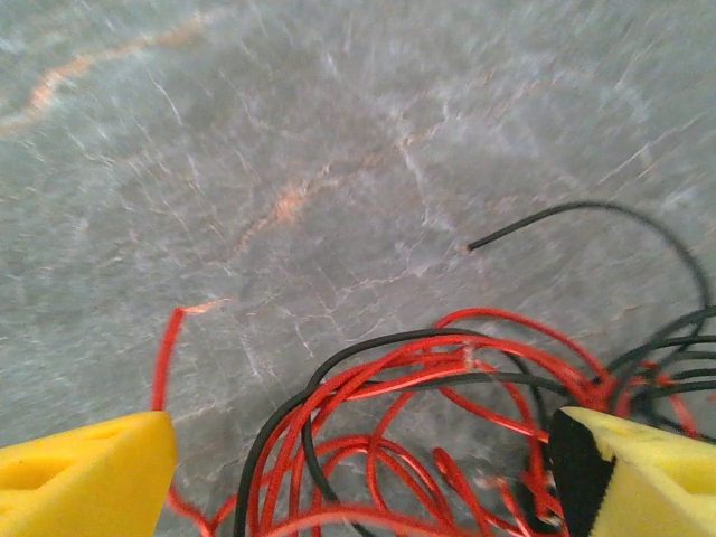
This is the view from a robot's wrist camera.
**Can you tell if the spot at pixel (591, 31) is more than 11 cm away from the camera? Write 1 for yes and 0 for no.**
1

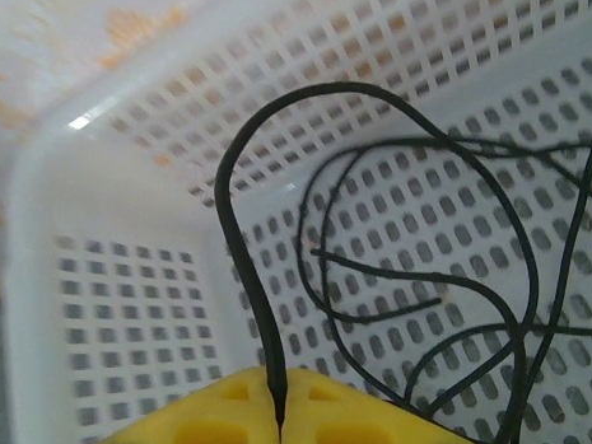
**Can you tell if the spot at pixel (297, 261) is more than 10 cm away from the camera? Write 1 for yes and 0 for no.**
1

